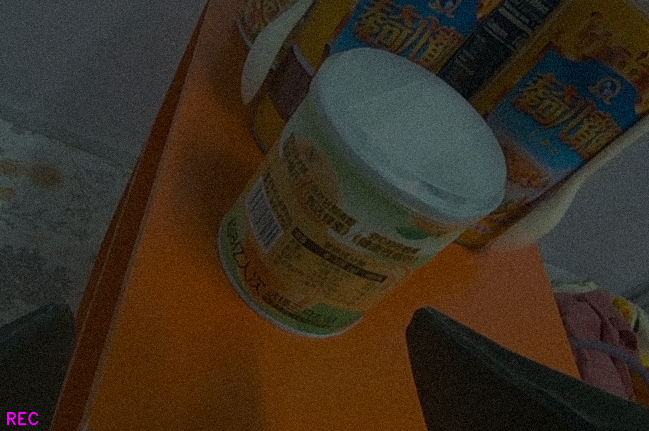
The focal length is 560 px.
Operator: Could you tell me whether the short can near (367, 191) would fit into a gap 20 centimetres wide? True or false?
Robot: True
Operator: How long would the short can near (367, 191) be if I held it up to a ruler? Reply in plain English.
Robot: A ruler laid along the short can near (367, 191) would read about 10.9 centimetres.
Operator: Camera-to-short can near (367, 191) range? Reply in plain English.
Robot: The short can near (367, 191) sits 16.8 centimetres from the camera.
